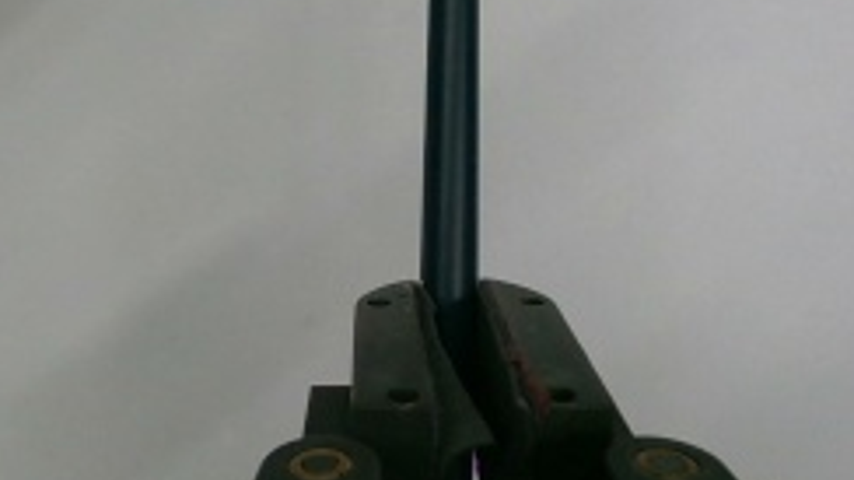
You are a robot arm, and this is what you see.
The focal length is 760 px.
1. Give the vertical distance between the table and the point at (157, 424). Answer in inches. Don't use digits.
zero inches
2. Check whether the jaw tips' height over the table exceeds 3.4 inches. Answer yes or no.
no
